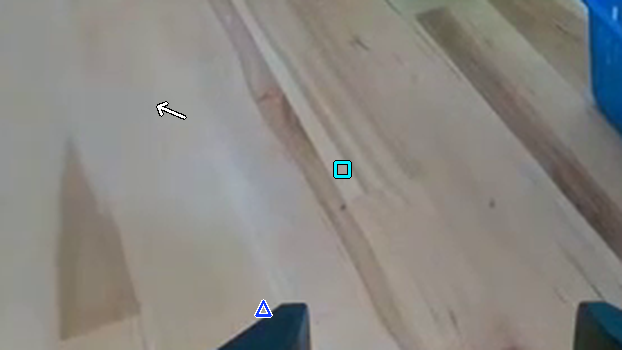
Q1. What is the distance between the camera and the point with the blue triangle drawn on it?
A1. Approx. 28.6 centimetres.

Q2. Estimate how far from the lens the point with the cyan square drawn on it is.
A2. Approx. 33.3 centimetres.

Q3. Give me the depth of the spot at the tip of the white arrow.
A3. Approx. 37.7 centimetres.

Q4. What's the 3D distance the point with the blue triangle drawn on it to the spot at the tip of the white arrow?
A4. Approx. 13.8 centimetres.

